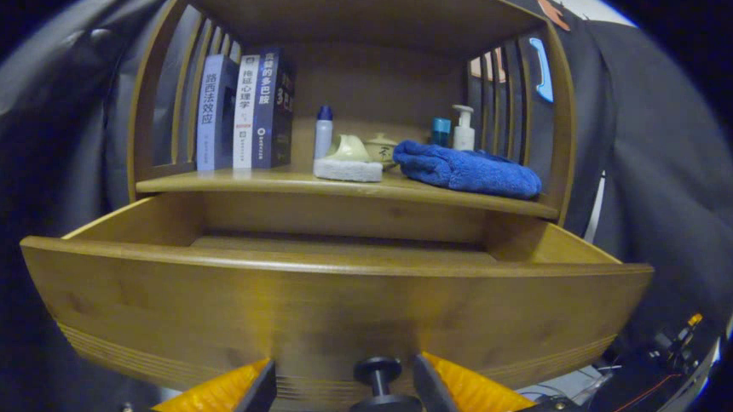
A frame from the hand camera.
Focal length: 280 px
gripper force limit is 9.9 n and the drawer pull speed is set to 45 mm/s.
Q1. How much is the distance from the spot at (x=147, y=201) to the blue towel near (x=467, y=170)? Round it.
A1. I'd say 37 cm.

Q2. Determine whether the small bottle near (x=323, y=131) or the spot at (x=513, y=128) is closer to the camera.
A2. The spot at (x=513, y=128), by the look of it.

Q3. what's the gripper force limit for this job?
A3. 9.9 n

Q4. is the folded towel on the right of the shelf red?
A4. no, the towel on the shelf is blue.

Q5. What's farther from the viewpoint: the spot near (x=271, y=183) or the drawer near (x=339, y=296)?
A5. It would be the spot near (x=271, y=183).

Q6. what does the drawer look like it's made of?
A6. it looks like it's made of wood.

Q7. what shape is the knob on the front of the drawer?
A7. round

